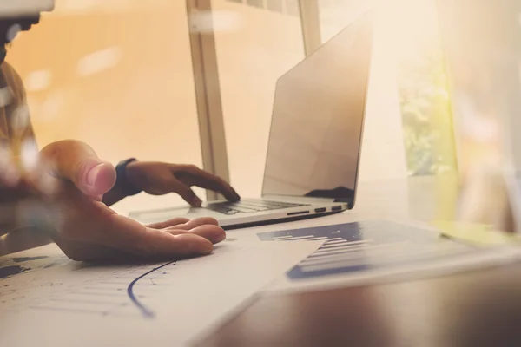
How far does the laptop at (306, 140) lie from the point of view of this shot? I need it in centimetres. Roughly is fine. About 95 cm from the camera.
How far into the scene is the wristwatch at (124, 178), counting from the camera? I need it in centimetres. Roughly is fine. 98 cm, roughly.
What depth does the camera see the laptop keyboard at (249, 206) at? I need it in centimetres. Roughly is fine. 89 cm or so.
